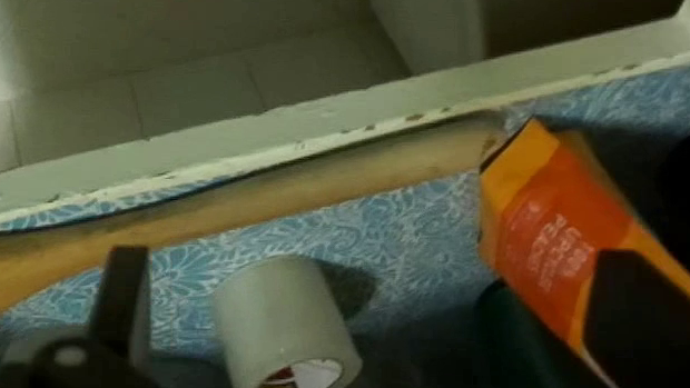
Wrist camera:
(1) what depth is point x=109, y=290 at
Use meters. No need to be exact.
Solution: 0.13 meters
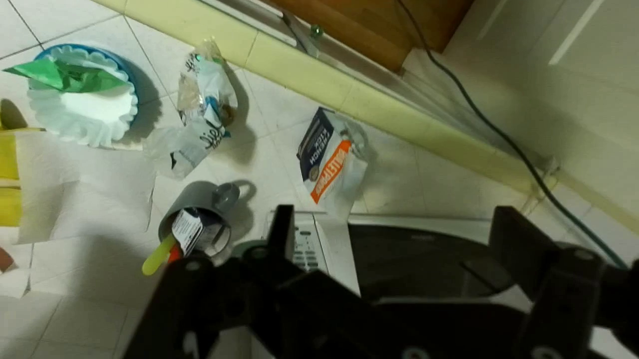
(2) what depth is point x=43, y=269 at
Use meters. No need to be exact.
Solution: 0.62 meters
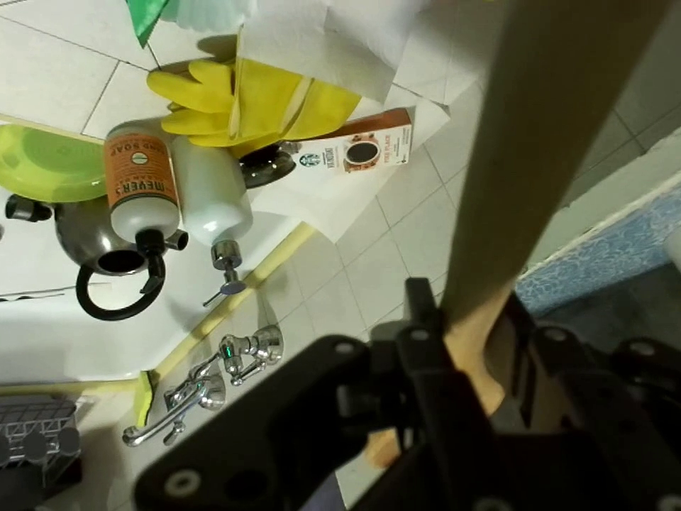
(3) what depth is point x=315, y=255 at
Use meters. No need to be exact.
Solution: 0.89 meters
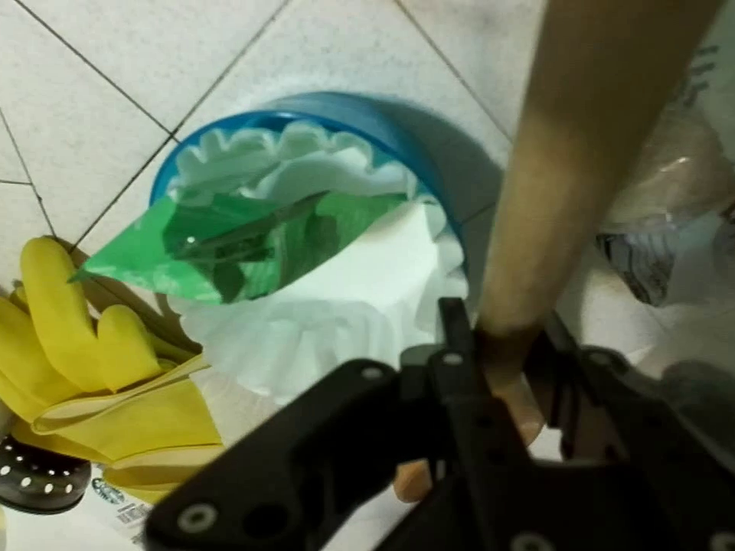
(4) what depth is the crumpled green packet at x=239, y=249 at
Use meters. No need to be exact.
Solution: 0.16 meters
